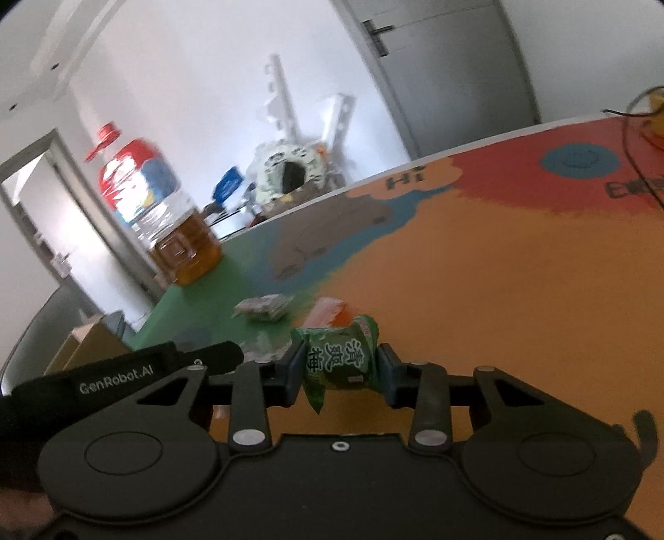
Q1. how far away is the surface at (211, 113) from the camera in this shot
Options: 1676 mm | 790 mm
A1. 1676 mm

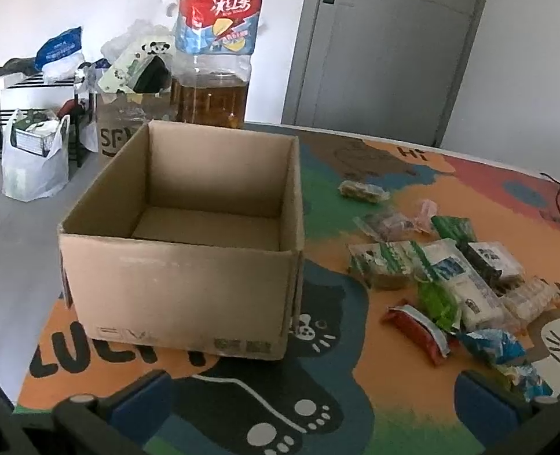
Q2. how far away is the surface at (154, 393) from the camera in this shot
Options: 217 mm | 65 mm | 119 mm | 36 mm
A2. 119 mm

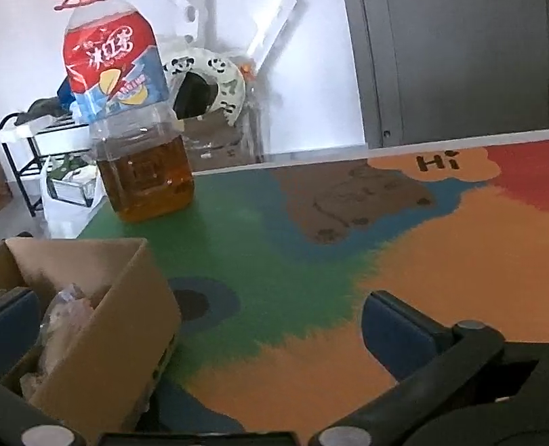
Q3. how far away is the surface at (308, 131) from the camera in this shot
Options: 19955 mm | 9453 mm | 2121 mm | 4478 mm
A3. 2121 mm

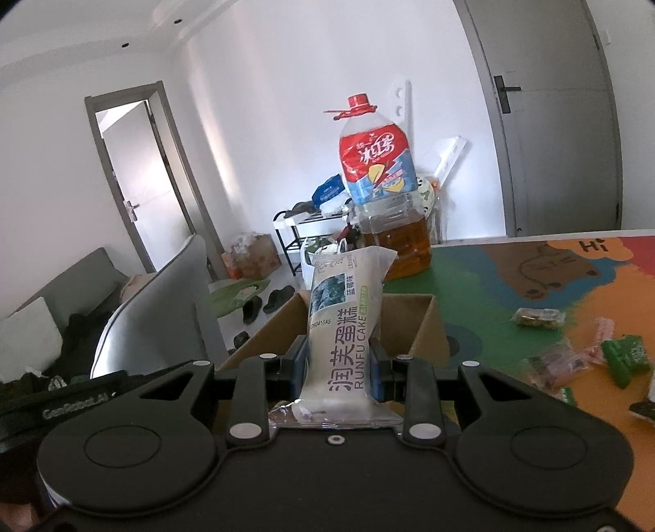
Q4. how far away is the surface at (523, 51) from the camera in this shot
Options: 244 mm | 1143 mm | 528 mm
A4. 1143 mm

